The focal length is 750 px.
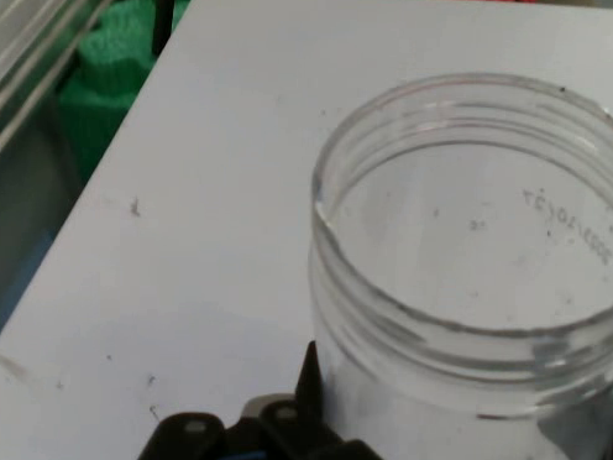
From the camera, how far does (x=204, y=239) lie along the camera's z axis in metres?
0.46

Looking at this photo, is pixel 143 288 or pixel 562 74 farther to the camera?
pixel 562 74

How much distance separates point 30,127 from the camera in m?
0.76

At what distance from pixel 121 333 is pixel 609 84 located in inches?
15.62

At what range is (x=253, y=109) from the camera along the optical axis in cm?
55.3

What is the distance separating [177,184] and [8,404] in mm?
179

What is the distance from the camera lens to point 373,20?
639 millimetres

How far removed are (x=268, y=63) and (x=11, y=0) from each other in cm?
27.4

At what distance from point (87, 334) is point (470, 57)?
36.8 cm

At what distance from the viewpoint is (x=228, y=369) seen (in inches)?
15.38

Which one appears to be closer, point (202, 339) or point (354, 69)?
point (202, 339)

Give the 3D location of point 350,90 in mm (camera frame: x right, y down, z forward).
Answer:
(33, -105, 568)

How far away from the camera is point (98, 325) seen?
0.41m

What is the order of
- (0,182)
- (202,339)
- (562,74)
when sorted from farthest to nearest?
(0,182) → (562,74) → (202,339)

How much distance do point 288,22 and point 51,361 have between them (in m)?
0.37

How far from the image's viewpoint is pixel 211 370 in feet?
1.28

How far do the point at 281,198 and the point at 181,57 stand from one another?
186mm

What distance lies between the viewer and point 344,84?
575 mm

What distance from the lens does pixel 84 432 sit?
36.6 centimetres

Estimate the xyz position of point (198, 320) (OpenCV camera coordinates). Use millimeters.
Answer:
(-60, 51, 414)

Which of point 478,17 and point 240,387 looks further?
point 478,17

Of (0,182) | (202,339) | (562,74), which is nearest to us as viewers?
(202,339)

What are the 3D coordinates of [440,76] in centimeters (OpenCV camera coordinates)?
(10.2, -11.8, 57.7)
